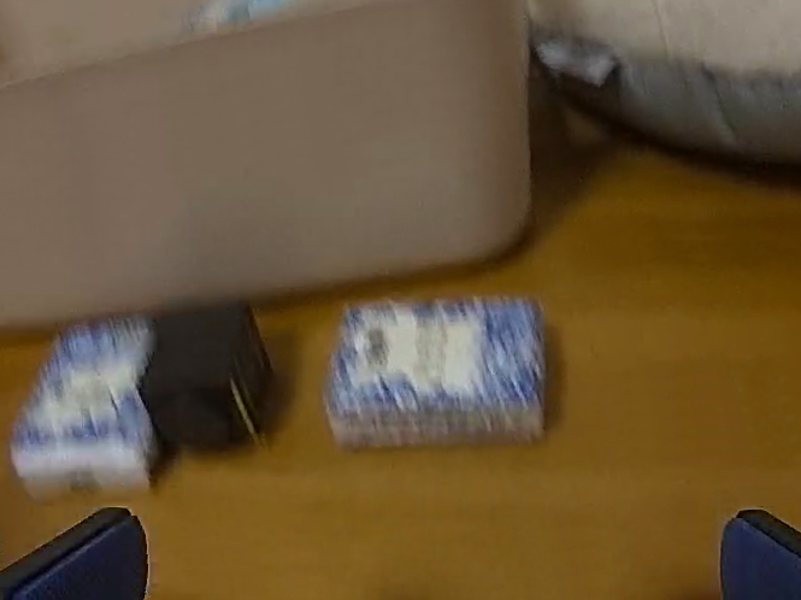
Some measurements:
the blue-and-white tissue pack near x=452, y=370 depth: 26.8 centimetres
